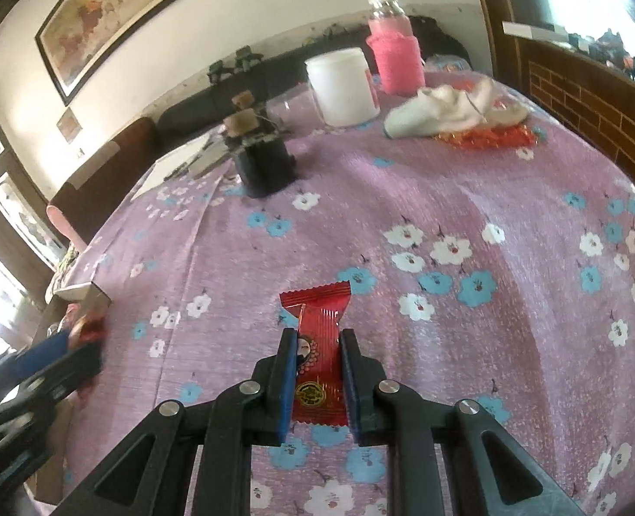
<question>Where along the depth axis is the narrow bright red candy packet at pixel column 318, row 359, counting from the camera (inches)?</question>
<answer>4.1</answer>
<question>Where along the depth axis is the surface at column 210, row 63, counting from the camera (inches)?</question>
<answer>49.0</answer>
<question>Where along the depth axis is the surface at column 526, row 361, counting from the camera (inches)?</question>
<answer>4.0</answer>
<question>Where along the depth axis is the surface at column 157, row 141, counting from the camera (inches)?</question>
<answer>56.2</answer>
<question>Where along the depth axis is the surface at column 500, row 417, counting from the camera (inches)?</question>
<answer>3.5</answer>
